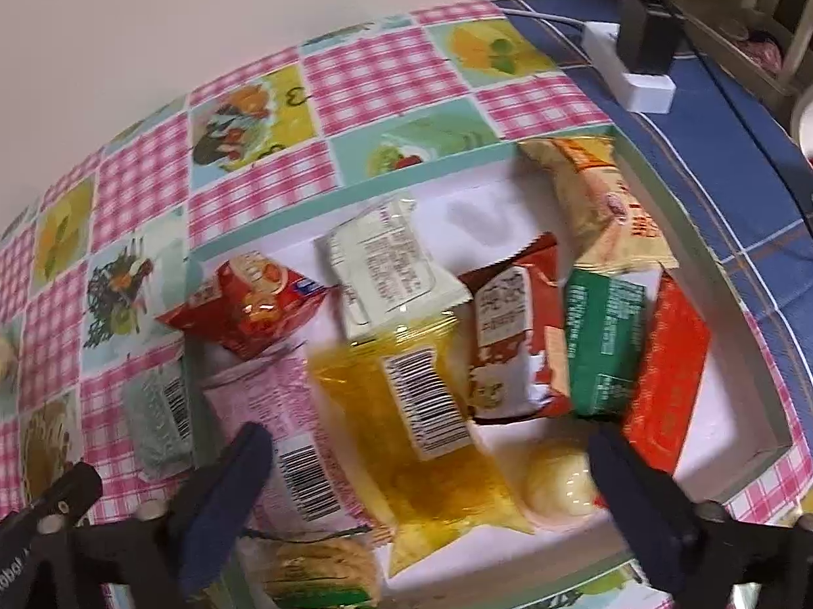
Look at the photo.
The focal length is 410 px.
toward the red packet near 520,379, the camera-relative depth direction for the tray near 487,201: closer
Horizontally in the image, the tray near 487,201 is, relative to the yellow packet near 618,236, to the left.
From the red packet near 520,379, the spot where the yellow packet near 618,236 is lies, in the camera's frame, 5.9 cm to the right, 6.5 cm up and 2.9 cm forward.
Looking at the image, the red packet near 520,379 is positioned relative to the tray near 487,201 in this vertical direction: down.
